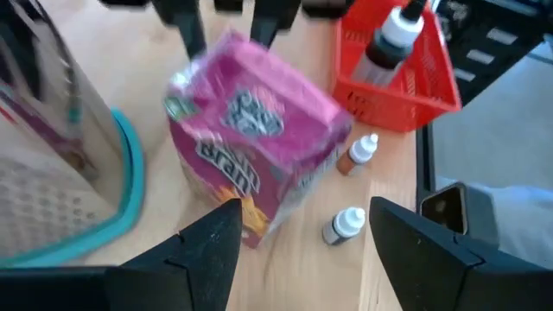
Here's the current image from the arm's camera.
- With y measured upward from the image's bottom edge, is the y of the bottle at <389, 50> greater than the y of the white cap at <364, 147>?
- yes
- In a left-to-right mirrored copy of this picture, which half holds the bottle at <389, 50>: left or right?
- left
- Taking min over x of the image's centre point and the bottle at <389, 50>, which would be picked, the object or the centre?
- the centre
